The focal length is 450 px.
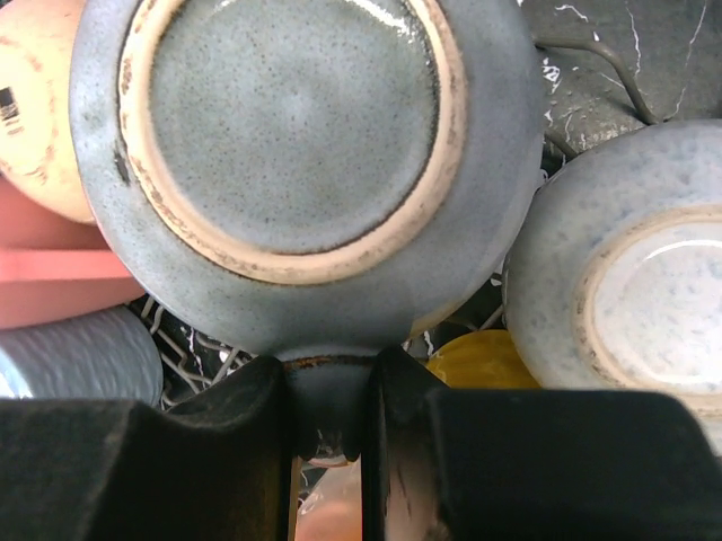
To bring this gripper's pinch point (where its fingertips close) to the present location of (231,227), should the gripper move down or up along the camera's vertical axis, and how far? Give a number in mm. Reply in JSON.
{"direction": "up", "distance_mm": 25}

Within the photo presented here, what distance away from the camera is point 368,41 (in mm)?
71

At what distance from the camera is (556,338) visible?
0.121 m

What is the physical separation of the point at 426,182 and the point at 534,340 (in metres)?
0.071

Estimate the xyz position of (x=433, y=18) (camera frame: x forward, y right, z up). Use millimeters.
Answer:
(71, 12, 41)

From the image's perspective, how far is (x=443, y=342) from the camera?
228 millimetres

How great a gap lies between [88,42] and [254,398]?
2.71 inches

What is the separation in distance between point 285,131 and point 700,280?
9.8 centimetres

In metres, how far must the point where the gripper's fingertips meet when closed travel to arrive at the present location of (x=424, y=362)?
0.097

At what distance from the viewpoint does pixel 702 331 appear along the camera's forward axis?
0.104m

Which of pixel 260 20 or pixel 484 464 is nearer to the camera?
pixel 484 464

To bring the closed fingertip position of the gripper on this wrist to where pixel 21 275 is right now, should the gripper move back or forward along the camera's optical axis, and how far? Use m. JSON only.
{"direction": "forward", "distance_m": 0.043}

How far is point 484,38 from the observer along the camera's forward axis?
7.5cm

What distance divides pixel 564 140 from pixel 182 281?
6.69 inches

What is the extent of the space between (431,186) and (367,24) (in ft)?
0.093

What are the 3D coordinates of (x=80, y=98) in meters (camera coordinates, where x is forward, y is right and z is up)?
(0.079, -0.051, 0.032)

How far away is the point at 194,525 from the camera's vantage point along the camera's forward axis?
1.54 inches

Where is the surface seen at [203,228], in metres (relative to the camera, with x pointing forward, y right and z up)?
(0.082, -0.029, 0.009)

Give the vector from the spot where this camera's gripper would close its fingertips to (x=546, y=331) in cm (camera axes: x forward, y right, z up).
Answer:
(-2.6, 6.0, 0.1)

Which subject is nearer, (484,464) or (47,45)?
(484,464)

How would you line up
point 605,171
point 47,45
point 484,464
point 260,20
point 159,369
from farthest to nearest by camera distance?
1. point 159,369
2. point 47,45
3. point 605,171
4. point 260,20
5. point 484,464

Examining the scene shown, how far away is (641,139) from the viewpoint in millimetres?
115

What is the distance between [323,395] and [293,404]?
0.020 meters

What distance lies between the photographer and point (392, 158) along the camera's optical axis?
7.8 cm

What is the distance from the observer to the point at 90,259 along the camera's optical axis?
0.204 m

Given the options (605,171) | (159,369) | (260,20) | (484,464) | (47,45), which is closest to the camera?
(484,464)

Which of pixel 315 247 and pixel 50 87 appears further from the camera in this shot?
pixel 50 87
